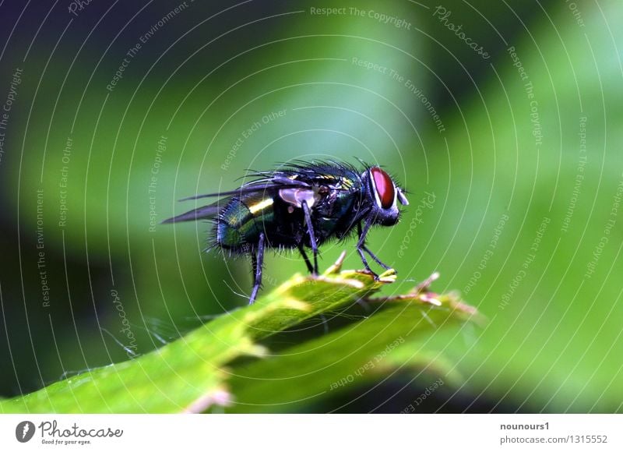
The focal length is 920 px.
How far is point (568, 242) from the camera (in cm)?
4.0
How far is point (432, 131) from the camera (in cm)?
4.3
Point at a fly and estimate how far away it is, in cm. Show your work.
Pixel: (300, 213)
Edges: (163, 222), (403, 196)
Apparent size = √((403 − 163)² + (222 − 196)²) = 241 px
Physical size ≈ 1.0 cm
Distance from the camera = focal length × physical size ÷ apparent size = 920 × 1.0 ÷ 241 = 3.8 cm
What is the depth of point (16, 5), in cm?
4.0
